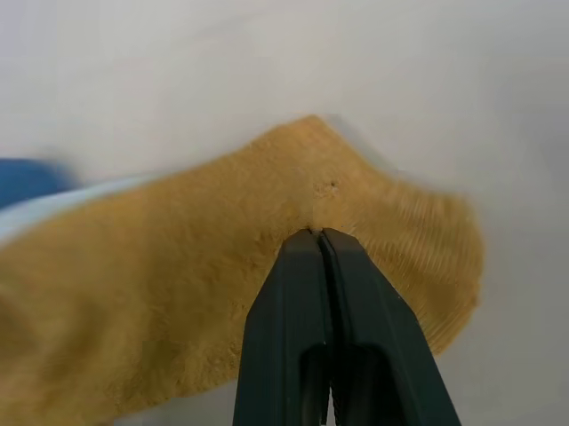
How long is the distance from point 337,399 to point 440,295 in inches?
1.60

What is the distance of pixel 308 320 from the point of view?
60mm

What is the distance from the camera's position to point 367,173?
0.360 feet

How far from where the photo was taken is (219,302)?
0.335ft

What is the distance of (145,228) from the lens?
0.110 meters

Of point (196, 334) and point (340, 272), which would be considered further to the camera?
point (196, 334)

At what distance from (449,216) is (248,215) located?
0.057 m

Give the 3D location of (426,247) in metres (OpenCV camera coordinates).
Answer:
(0.038, 0.009, 0.096)

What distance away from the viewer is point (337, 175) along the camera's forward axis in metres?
0.109

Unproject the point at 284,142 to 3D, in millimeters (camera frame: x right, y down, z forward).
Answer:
(-1, -24, 116)

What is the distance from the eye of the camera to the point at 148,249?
108 millimetres

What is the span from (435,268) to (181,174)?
0.269 feet

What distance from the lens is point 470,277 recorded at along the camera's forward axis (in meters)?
0.091

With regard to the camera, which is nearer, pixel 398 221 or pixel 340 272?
pixel 340 272

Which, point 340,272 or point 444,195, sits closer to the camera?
point 340,272

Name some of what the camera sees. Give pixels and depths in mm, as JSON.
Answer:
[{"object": "mustard-yellow sock", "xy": [179, 293], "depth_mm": 104}]

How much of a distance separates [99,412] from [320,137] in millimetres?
104

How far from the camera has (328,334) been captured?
60mm
